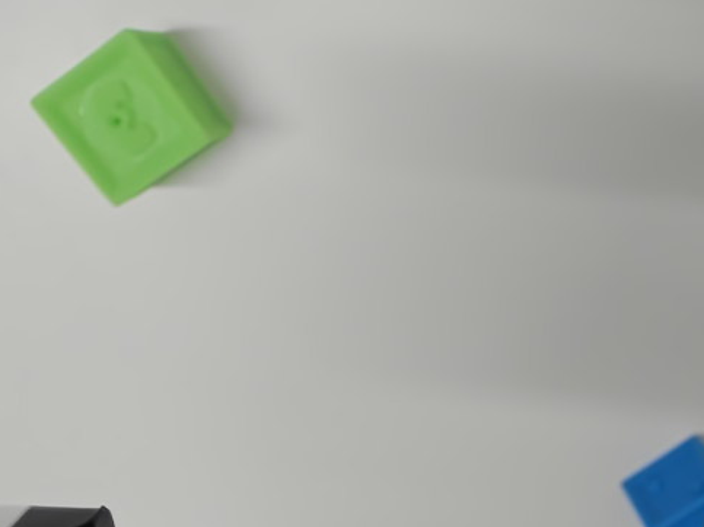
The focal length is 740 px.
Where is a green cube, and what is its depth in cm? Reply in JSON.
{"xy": [127, 114], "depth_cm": 32.4}
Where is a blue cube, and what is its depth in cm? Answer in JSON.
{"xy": [687, 495], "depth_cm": 40.1}
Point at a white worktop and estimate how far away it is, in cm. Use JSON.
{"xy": [427, 304], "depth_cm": 40.4}
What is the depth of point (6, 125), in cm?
36.7
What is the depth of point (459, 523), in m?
0.452
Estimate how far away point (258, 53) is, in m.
0.359
